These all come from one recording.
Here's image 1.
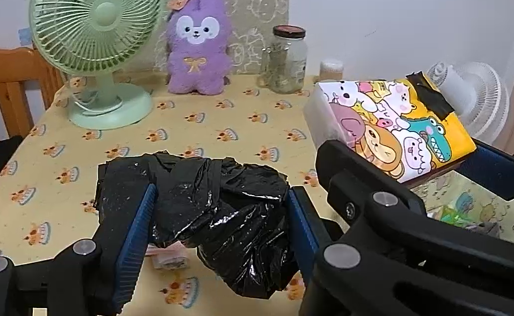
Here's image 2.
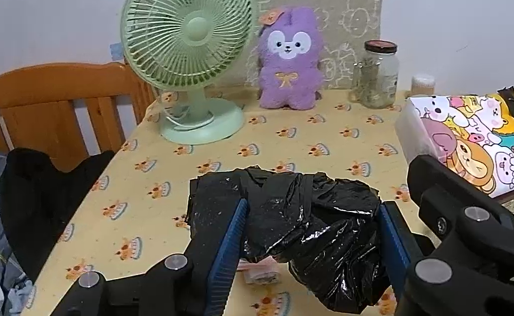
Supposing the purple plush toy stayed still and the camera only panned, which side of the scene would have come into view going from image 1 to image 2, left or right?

left

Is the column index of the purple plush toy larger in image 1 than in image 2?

no

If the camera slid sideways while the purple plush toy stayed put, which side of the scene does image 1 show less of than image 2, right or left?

left

